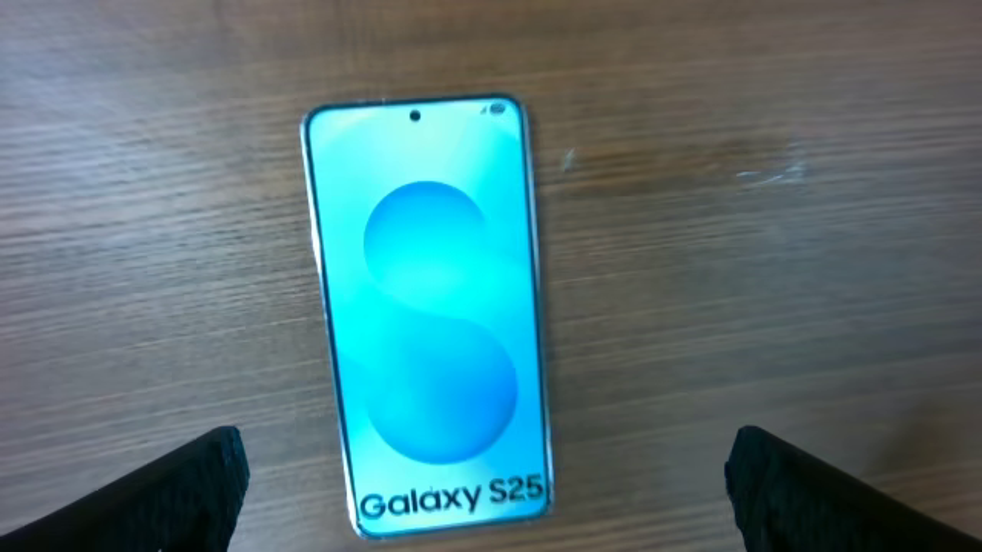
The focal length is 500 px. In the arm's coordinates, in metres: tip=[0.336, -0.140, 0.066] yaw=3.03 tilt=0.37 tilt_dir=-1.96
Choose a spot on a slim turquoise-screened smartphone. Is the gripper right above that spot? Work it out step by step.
Slim turquoise-screened smartphone: pixel (425, 313)
Where the gripper would land: (465, 354)
Offset right in the picture ~ -0.014 m
Offset up in the picture ~ 0.015 m
Picture right, in the arm's axes = (cos(yaw), sin(yaw)) = (cos(3.03), sin(3.03)) = (-0.994, 0.111)
Picture up, in the arm's axes = (-sin(yaw), cos(yaw)) = (-0.111, -0.994)
Move = offset right * picture right + offset up * picture up = -0.014 * (-0.994, 0.111) + 0.015 * (-0.111, -0.994) = (0.012, -0.016) m
Target = tip + move = (0.336, -0.140) + (0.012, -0.016) = (0.348, -0.156) m
Length of the move = sqrt(0.012**2 + (-0.016)**2) = 0.02000 m
Lined up (within 0.02 m)? 0.02000 >= 0.02, so no
